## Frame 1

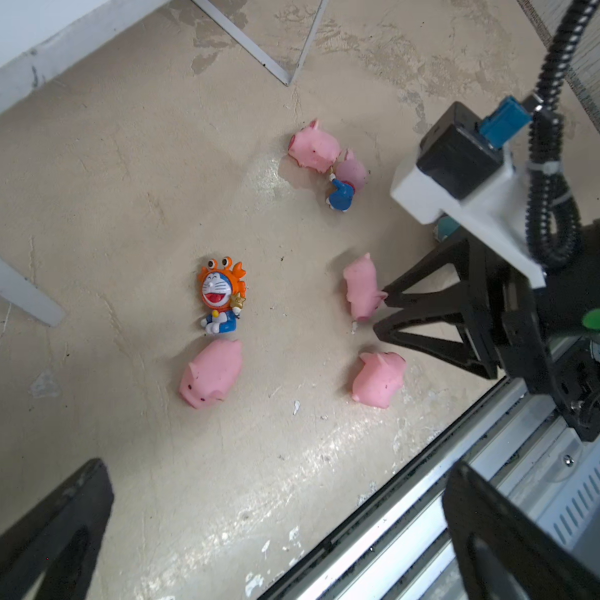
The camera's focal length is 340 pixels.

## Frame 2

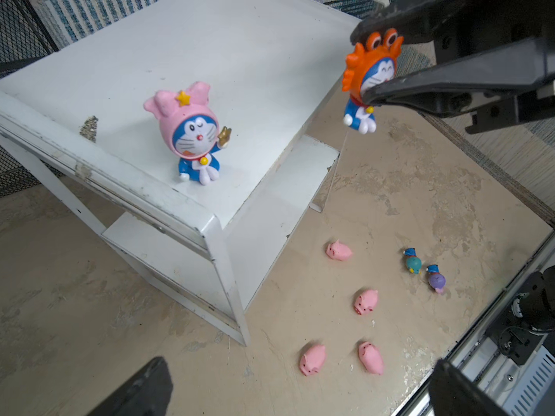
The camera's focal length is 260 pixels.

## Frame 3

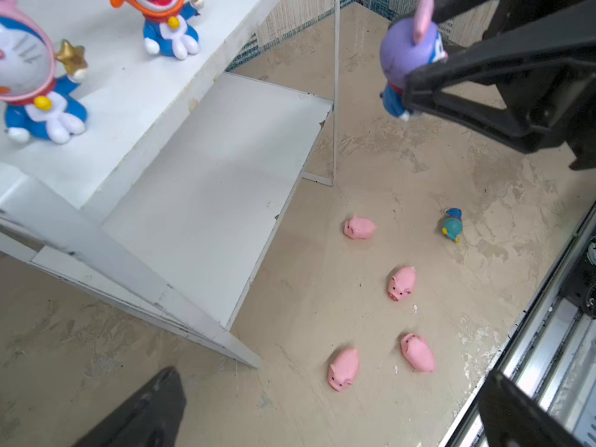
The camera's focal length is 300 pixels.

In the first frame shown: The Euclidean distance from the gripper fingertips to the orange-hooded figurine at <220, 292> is 15 cm.
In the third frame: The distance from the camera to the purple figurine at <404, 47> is 13 cm.
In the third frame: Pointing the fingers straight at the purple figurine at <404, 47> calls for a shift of 3 cm right and 9 cm up.
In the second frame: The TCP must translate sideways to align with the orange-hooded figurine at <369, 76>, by 4 cm right.
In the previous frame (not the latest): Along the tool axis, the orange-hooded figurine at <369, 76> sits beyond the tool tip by 10 cm.
